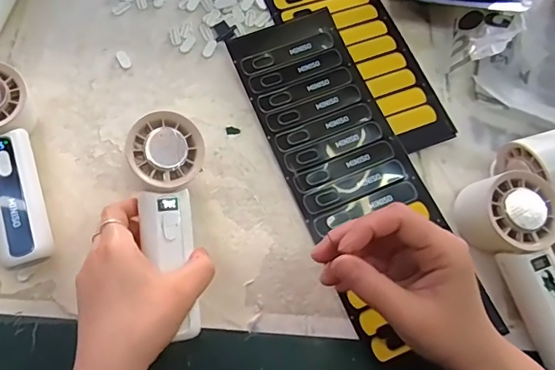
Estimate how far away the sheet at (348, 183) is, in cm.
38.8
